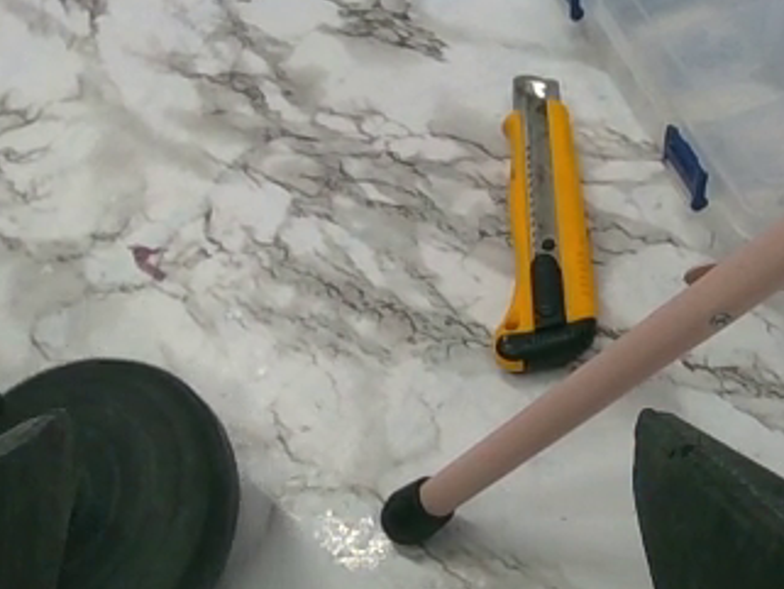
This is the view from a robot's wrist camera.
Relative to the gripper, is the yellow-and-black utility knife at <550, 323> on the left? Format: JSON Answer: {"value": false}
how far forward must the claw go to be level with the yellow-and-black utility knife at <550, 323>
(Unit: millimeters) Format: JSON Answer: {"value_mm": 145}
